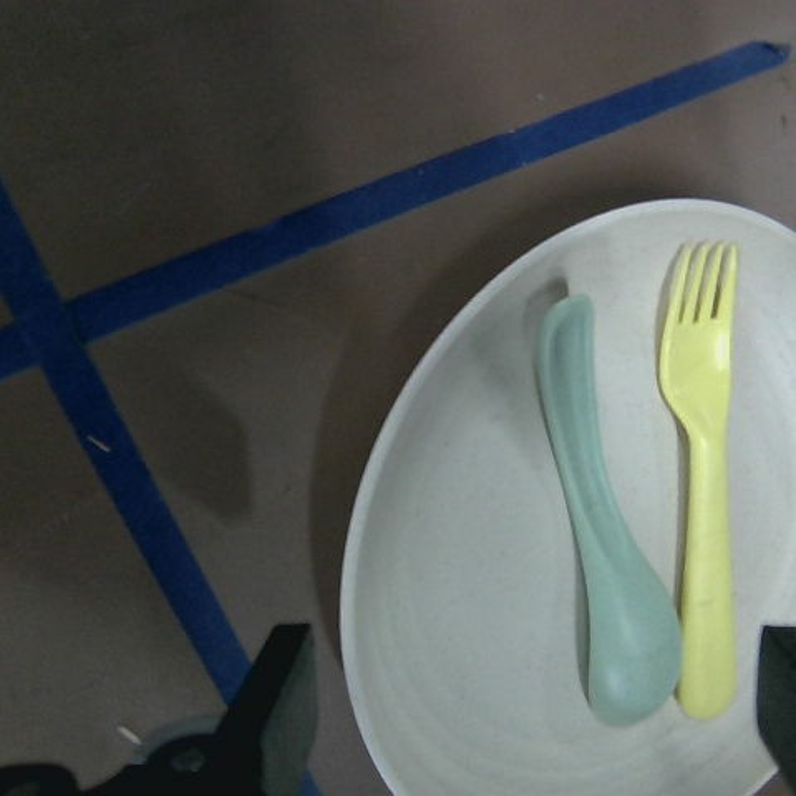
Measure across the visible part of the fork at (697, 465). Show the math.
Physical size ≈ 15.9 cm
Endpoints: (696, 717), (698, 244)
Size in pixels = √((698 − 696)² + (717 − 244)²) = 473 px
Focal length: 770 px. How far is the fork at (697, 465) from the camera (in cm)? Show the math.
Distance = focal length × physical size ÷ size in pixels = 770 × 15.9 ÷ 473 = 25.9 cm
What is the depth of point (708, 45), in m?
0.24
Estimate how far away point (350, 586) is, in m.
0.19
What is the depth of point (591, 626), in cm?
24.2
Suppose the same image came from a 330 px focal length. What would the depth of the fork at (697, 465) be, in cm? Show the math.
Distance = focal length × physical size ÷ size in pixels = 330 × 15.9 ÷ 473 = 11.1 cm
